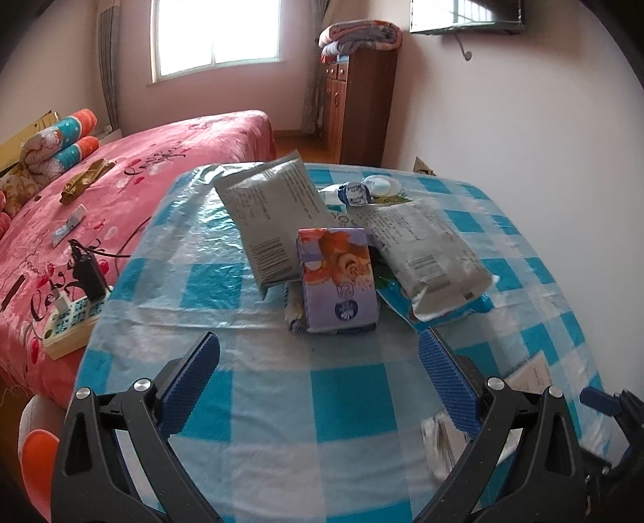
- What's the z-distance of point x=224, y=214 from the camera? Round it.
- 29 centimeters
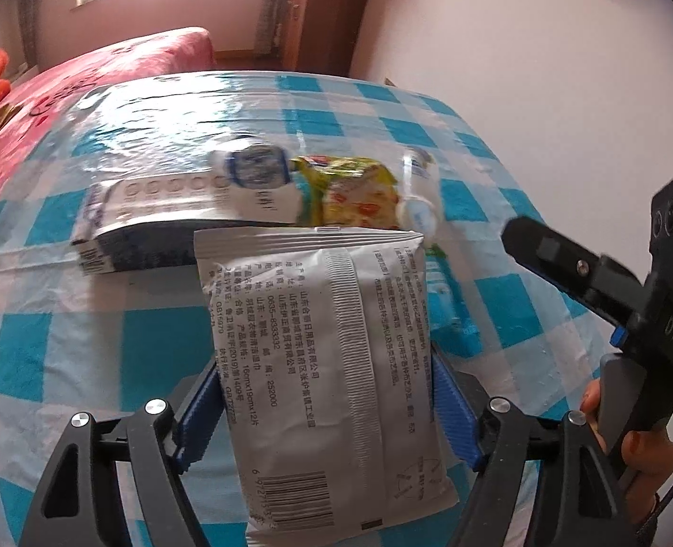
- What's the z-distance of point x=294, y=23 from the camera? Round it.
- 119 centimeters
